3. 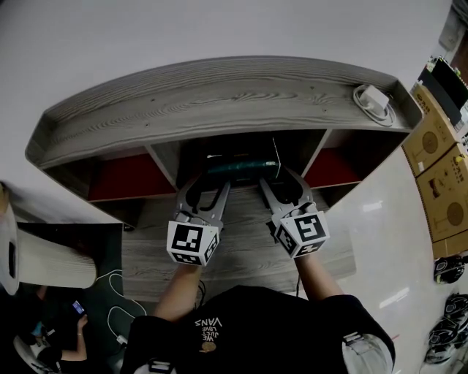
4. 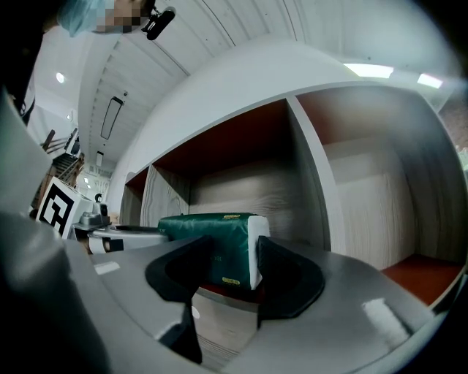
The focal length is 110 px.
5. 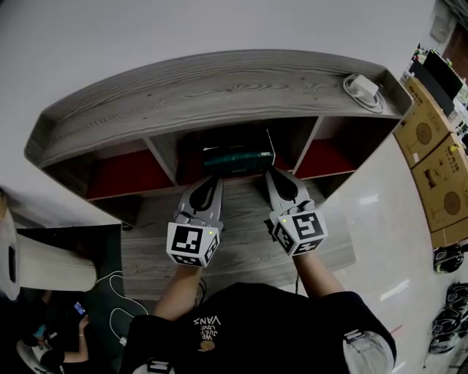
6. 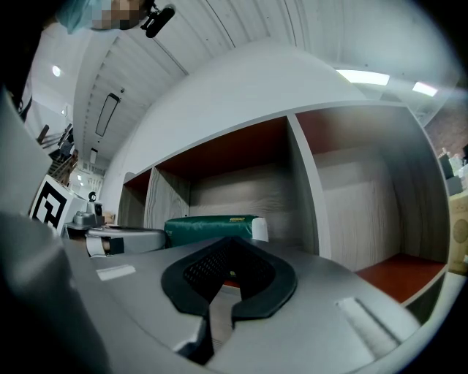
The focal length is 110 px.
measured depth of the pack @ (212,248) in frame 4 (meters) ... 0.10
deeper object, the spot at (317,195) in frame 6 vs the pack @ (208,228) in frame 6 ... pack @ (208,228) in frame 6
